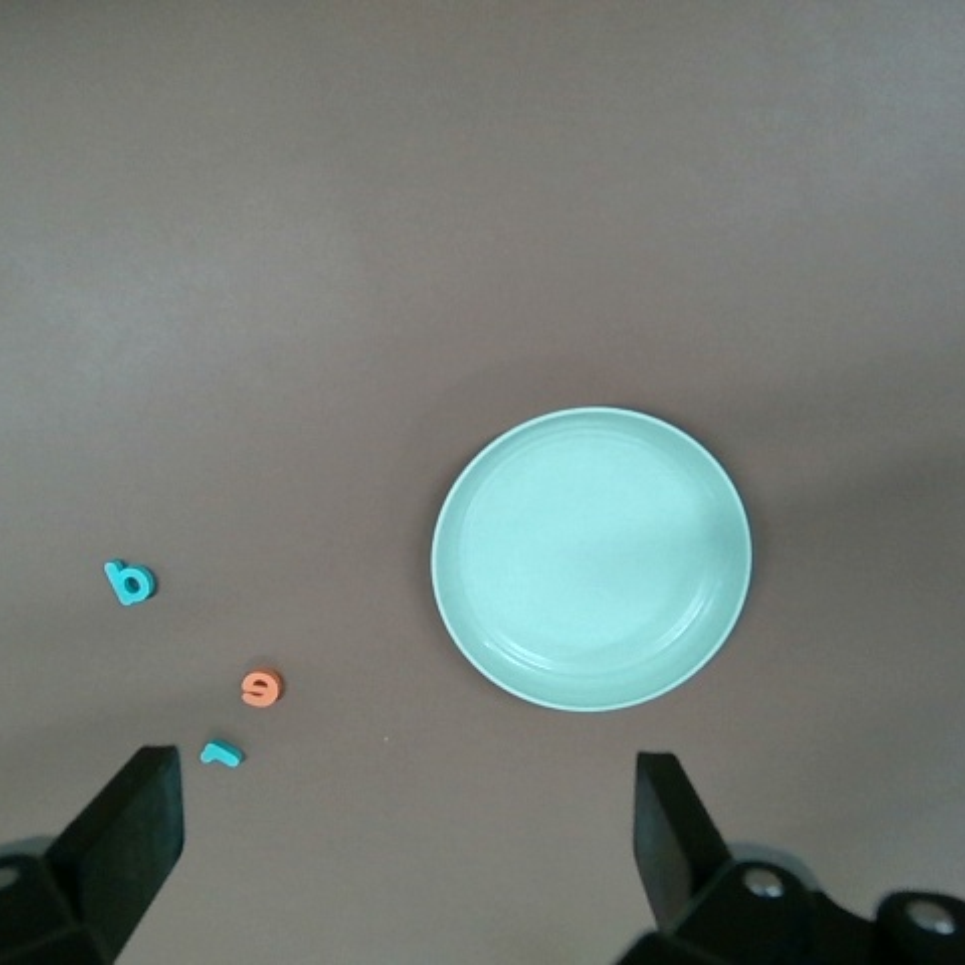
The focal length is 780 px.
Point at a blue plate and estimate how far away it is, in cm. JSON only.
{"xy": [594, 547], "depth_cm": 50.5}
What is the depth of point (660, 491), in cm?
49.5
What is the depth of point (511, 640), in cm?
51.9
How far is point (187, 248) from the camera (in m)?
0.477
